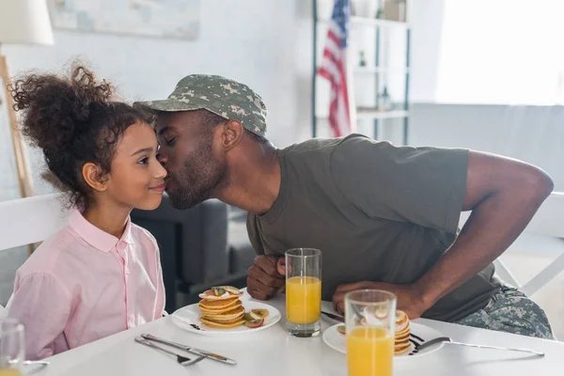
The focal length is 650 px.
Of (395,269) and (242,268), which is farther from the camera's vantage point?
(242,268)

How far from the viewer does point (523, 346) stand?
1.16m

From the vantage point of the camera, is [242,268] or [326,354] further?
[242,268]

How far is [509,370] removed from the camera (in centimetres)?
106

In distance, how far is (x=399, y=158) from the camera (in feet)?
4.70

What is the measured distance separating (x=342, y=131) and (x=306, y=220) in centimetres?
359

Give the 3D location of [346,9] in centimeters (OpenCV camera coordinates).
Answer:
(48, -134, 488)

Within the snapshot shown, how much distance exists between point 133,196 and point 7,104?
5.45 feet

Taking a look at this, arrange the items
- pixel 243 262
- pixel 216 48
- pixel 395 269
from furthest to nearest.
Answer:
1. pixel 216 48
2. pixel 243 262
3. pixel 395 269

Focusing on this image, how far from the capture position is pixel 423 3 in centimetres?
601

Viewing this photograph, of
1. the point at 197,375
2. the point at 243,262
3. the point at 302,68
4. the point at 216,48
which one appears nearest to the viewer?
the point at 197,375

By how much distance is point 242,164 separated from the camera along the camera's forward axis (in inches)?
64.2

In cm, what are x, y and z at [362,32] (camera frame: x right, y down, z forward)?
(72, -140, 586)

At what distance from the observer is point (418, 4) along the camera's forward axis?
6.04m

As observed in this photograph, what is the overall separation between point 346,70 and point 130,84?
1.89 metres

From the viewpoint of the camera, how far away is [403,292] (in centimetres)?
137

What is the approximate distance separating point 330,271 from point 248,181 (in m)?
0.30

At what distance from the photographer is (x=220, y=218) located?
319 centimetres

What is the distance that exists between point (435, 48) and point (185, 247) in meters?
3.76

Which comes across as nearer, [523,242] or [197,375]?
[197,375]

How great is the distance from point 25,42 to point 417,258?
1.88 meters

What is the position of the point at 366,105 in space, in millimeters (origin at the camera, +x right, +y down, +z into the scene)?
(778, -760, 6008)

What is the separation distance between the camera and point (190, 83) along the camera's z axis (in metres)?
1.59
